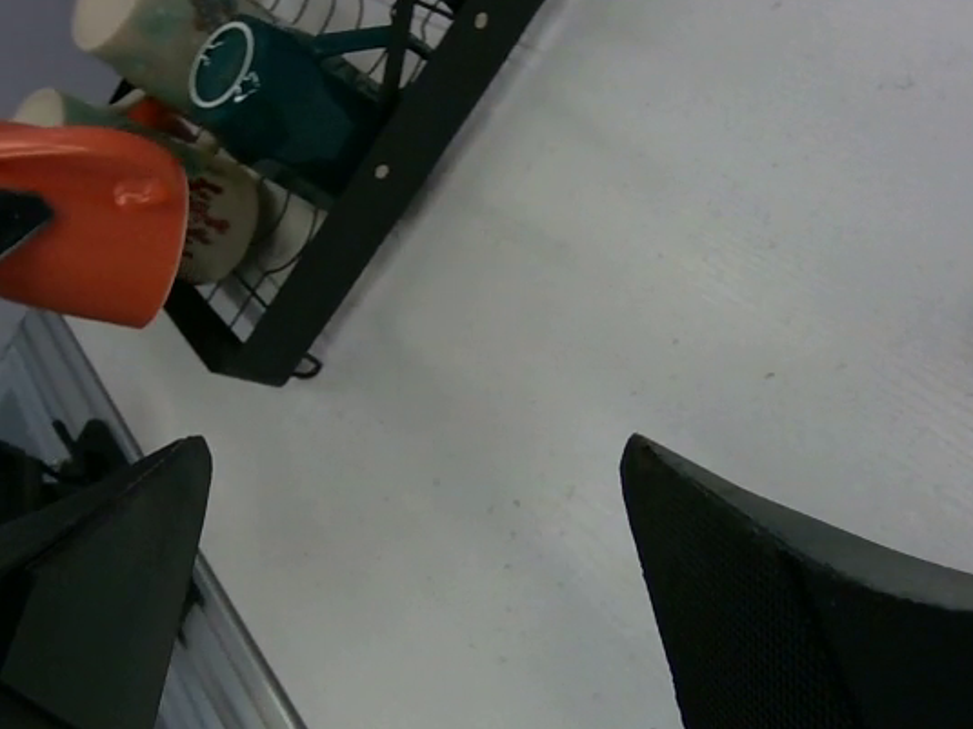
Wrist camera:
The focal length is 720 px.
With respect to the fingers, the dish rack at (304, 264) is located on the left.
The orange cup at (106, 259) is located 20.5 centimeters from the end effector's fingertips.
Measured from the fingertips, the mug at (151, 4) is 32.8 centimeters away.
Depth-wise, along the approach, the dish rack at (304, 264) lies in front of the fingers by 20.7 centimeters.
